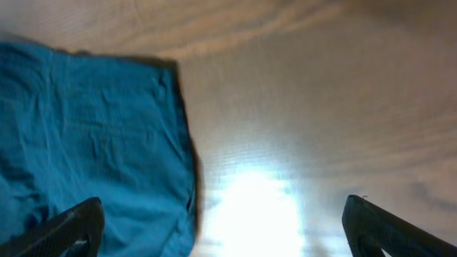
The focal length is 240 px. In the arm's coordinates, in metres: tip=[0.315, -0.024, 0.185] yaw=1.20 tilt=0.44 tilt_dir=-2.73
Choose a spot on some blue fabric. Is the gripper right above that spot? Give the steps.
Blue fabric: at (85, 132)
Going straight down, the gripper lands at: (276, 138)
Error right in the picture ≈ -0.286 m
Error up in the picture ≈ -0.008 m (as if seen from straight overhead; perspective puts the point's pixel above the landing spot)
Picture right, in the arm's axes = (cos(yaw), sin(yaw)) = (cos(1.20), sin(1.20)) = (0.362, 0.932)
Picture up, in the arm's axes = (-sin(yaw), cos(yaw)) = (-0.932, 0.362)
Move = error right × picture right + error up × picture up = -0.286 × (0.362, 0.932) + (-0.008) × (-0.932, 0.362) = (-0.096, -0.269) m
New position = tip + move = (0.315, -0.024) + (-0.096, -0.269) = (0.219, -0.293) m
Distance to move = √((-0.096)² + (-0.269)²) = 0.286 m
Lined up (within 0.02 m)? 0.286 ≥ 0.02, so no
